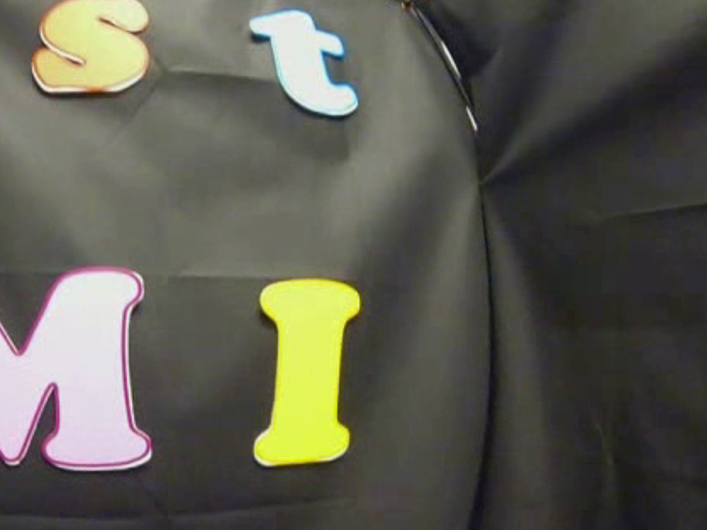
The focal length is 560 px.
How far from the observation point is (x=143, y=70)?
2.360 ft

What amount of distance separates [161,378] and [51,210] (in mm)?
280

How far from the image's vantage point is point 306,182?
2.607 feet

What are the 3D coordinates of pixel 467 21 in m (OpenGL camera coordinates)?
(0.265, 0.543, -0.983)

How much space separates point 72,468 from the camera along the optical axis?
1.812 feet

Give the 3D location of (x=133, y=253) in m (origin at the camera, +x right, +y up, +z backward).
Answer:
(-0.269, 0.021, -0.649)

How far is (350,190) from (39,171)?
1.424ft

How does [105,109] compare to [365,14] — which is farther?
[365,14]

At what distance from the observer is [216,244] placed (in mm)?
704

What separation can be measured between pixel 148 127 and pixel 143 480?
534mm

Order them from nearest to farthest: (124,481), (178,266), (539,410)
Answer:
(124,481)
(178,266)
(539,410)

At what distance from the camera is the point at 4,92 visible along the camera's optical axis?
614mm

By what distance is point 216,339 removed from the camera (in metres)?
0.67

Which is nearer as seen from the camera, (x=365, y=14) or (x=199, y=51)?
(x=199, y=51)

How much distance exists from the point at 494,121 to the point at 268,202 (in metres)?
0.49

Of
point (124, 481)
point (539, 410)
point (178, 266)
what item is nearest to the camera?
point (124, 481)

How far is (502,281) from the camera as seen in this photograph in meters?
0.92

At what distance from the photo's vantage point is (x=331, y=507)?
0.71 m

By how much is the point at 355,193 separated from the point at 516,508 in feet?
2.03

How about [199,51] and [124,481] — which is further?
[199,51]

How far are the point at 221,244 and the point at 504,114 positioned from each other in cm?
59.4

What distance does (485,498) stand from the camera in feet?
2.77

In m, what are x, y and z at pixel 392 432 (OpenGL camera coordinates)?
(0.066, -0.270, -0.776)
